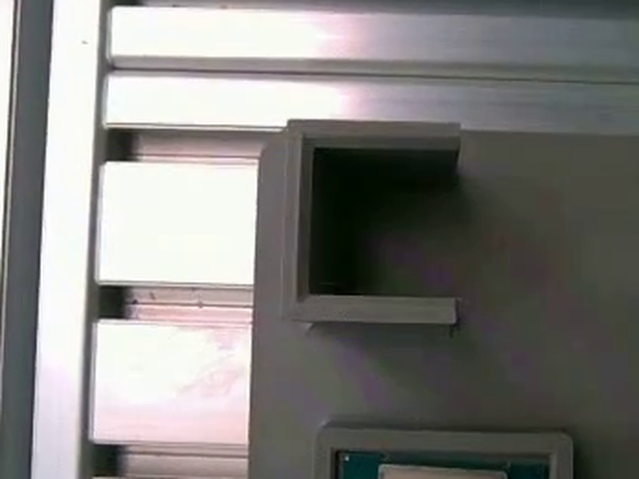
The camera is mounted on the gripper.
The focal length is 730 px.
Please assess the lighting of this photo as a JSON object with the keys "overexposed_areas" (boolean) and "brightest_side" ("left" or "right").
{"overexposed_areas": true, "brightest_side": "left"}
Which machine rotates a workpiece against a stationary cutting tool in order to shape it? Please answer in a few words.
A lathe.
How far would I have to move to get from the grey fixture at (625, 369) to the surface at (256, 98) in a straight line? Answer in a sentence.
In the real scene, the grey fixture at (625, 369) and the surface at (256, 98) are separated by 114 millimetres, point to point.
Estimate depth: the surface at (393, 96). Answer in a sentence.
The estimated depth of the surface at (393, 96) from the camera is 188 millimetres.
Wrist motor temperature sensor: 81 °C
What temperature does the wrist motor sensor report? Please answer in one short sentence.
The wrist motor sensor reports a temperature of 81 °C.
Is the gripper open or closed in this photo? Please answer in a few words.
Cannot tell; no gripper is visible.
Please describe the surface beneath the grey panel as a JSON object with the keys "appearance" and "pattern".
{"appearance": "silvery, metallic-looking", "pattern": "parallel horizontal bars with grooves between them"}
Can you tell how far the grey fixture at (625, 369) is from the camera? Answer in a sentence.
The grey fixture at (625, 369) lies at roughly 164 millimetres from the camera.
